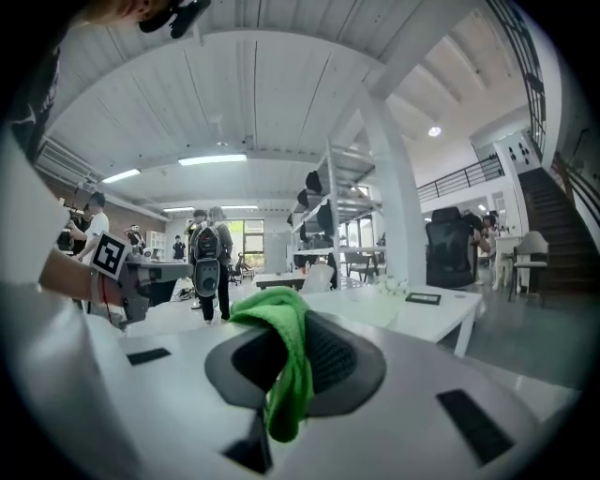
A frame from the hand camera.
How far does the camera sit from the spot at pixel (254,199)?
394.5 centimetres

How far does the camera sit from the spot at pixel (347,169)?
137.2 centimetres

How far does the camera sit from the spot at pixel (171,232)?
425.1 centimetres

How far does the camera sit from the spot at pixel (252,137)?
193.1 centimetres

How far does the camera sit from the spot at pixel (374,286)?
84.5 centimetres

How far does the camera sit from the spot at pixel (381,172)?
105.0 centimetres

